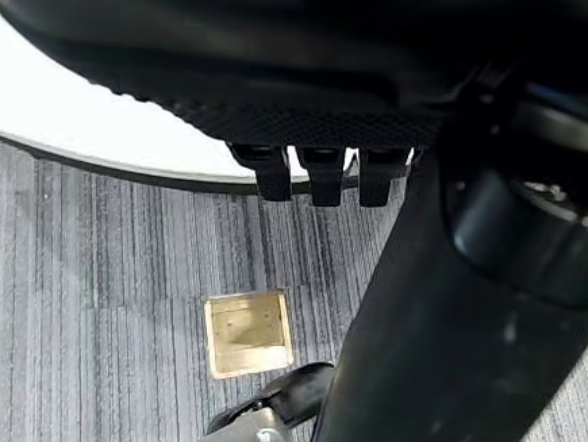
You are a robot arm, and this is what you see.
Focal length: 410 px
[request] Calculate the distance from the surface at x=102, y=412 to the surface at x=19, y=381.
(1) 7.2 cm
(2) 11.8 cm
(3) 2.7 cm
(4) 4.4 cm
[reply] 2
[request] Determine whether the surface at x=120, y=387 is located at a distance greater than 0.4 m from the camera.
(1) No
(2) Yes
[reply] 2
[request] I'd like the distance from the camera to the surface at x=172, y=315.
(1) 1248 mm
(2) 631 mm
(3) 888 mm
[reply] 2
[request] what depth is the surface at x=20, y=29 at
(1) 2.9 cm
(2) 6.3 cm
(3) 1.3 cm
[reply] 2
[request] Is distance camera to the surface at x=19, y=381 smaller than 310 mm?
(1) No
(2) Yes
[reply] 1
